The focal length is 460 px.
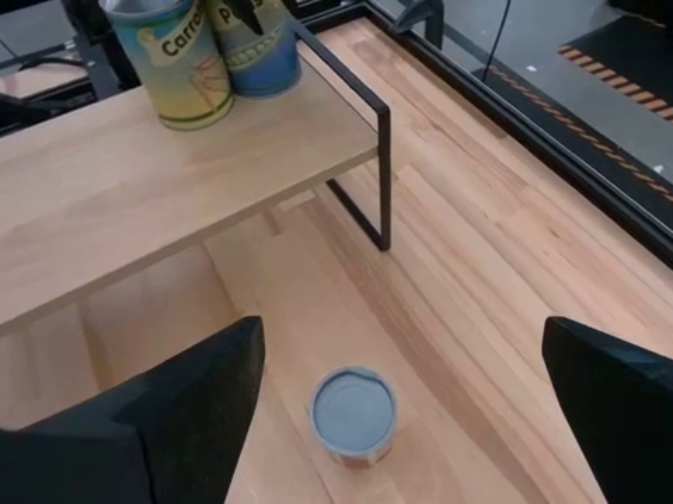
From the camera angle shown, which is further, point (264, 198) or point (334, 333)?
point (334, 333)

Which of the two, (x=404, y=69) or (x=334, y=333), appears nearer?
(x=334, y=333)

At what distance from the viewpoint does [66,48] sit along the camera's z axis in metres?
0.772

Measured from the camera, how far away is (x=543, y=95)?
1902 millimetres

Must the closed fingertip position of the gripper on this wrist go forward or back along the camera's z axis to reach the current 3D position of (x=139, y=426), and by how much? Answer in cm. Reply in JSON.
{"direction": "back", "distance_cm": 4.7}

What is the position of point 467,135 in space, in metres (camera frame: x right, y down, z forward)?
(0.167, -0.148, 0.568)

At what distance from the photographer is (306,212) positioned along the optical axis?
0.520 meters

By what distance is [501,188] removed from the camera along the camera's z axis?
512 mm

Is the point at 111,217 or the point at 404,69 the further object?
the point at 404,69

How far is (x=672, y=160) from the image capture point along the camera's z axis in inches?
63.41

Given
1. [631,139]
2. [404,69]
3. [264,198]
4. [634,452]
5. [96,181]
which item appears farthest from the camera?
[631,139]

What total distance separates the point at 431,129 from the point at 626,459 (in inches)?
21.47

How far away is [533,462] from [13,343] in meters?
0.488

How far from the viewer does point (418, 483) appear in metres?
0.348

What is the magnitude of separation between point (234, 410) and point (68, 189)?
0.340 meters

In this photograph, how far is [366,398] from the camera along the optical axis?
33.9 cm

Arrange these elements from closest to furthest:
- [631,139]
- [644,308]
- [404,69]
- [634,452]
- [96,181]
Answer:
1. [634,452]
2. [96,181]
3. [644,308]
4. [404,69]
5. [631,139]

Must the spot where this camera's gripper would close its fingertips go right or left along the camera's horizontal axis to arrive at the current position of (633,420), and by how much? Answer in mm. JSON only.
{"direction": "right", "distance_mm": 32}

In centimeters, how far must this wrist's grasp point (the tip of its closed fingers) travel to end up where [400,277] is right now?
35.2

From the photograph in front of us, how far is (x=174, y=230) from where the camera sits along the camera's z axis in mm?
329

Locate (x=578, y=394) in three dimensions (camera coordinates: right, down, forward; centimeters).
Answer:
(5.0, 2.9, 9.0)

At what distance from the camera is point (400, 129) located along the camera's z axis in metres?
0.586

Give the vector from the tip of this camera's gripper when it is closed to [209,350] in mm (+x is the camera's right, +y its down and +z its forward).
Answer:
(-41, -1, -22)

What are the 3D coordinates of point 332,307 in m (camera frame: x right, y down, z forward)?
(-0.003, 0.054, 0.446)

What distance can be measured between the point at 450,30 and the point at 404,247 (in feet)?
7.207

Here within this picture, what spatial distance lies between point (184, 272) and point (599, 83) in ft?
6.808

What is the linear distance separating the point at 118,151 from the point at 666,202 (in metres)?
1.741
